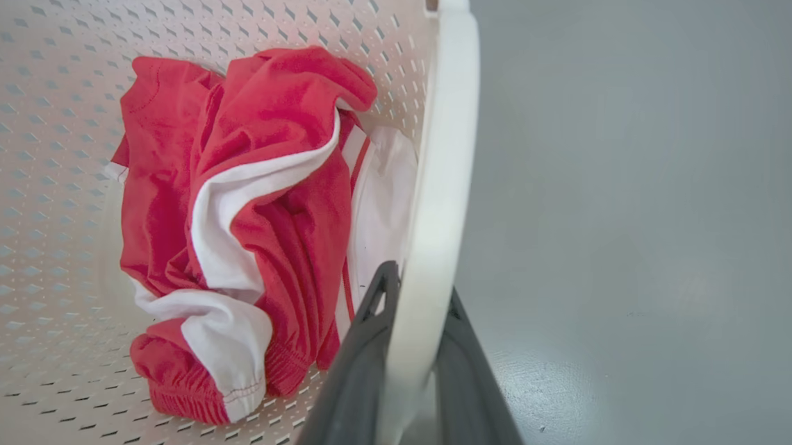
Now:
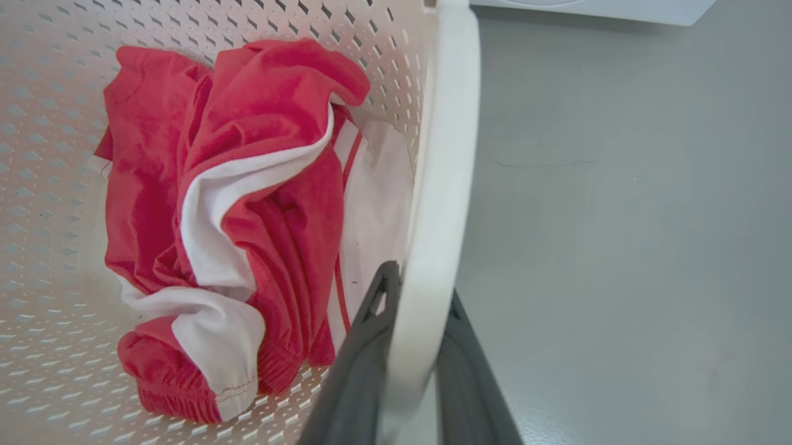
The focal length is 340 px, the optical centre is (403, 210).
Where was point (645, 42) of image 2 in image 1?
out of view
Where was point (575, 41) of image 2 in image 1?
out of view
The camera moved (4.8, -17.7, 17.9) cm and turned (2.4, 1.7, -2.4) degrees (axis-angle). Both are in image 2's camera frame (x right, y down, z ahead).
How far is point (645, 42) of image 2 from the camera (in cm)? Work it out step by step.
Same point in image 1: out of view, so can't triangulate
Depth ≈ 21.8 cm
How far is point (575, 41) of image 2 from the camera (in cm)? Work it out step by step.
Same point in image 1: out of view, so can't triangulate
Depth ≈ 22.4 cm
